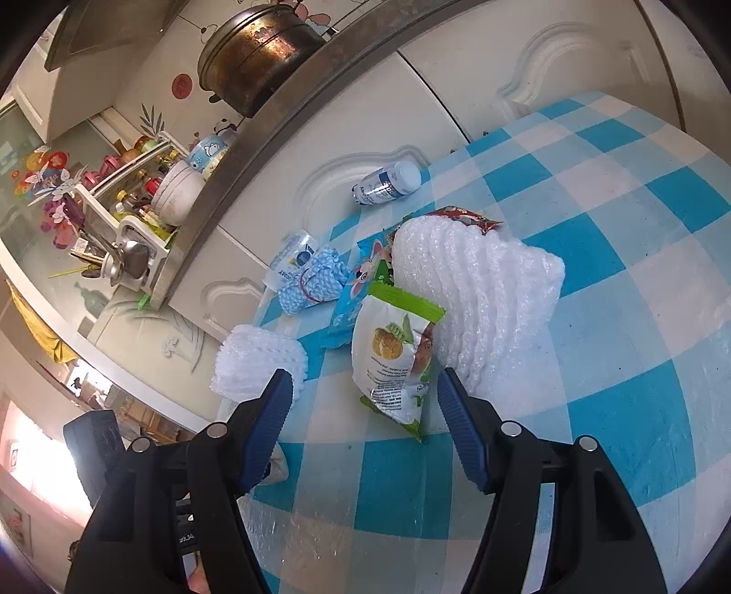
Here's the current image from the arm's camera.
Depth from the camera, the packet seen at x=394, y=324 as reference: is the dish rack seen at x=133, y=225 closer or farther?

Farther

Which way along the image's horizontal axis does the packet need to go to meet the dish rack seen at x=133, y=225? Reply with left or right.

Left

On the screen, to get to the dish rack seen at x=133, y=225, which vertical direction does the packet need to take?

Up

